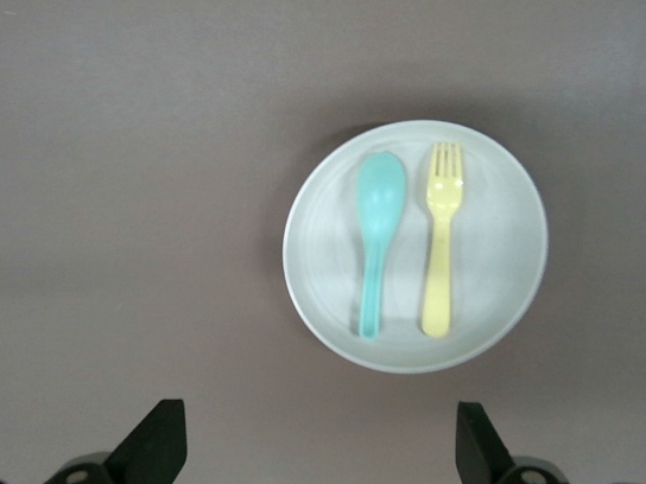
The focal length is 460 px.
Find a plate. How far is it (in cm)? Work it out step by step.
Pixel: (498, 253)
Opposite edges: (283, 246), (546, 246)
Size in the image = 546 - 283 = 263 px
Real size ≈ 19.9 cm
Distance = focal length × real size / size in the image = 460 × 19.9 / 263 = 34.8 cm
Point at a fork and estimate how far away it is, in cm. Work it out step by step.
Pixel: (445, 172)
Opposite edges: (439, 336), (446, 143)
Size in the image = √((446 - 439)² + (336 - 143)²) = 193 px
Real size ≈ 15.5 cm
Distance = focal length × real size / size in the image = 460 × 15.5 / 193 = 36.9 cm
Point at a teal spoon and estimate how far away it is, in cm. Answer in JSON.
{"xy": [382, 182], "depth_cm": 32.8}
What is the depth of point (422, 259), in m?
0.368
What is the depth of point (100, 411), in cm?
39.7
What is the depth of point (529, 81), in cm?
33.0
